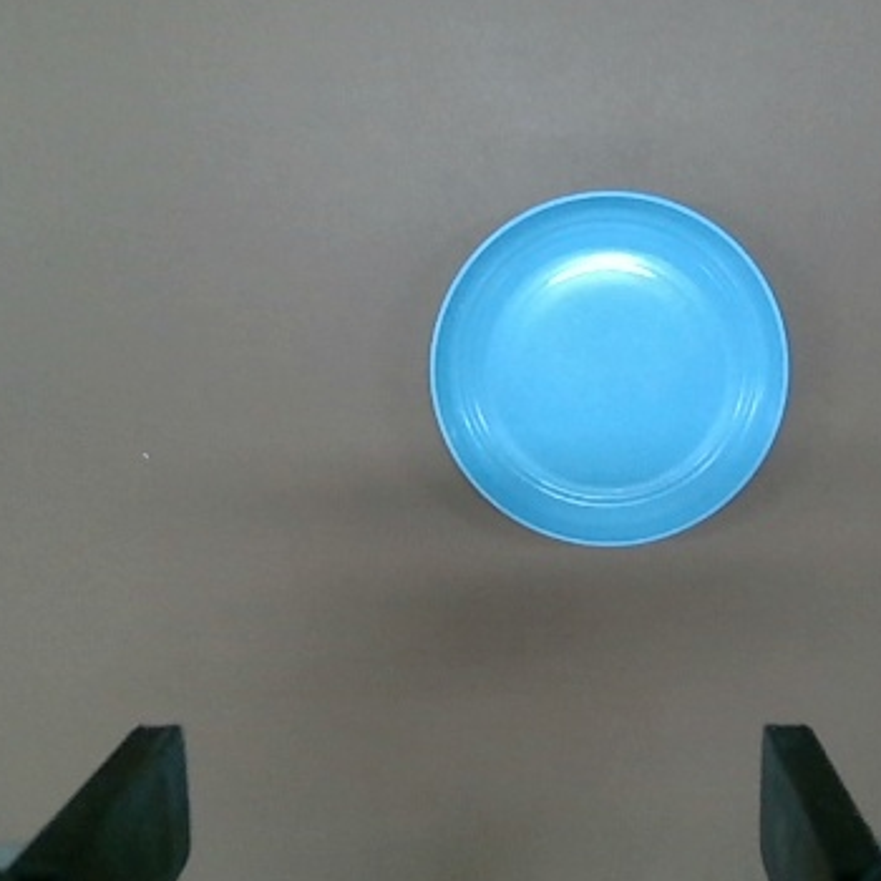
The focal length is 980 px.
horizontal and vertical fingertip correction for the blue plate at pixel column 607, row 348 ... 49 mm right, 45 mm up
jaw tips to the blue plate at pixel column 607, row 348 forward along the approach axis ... 400 mm
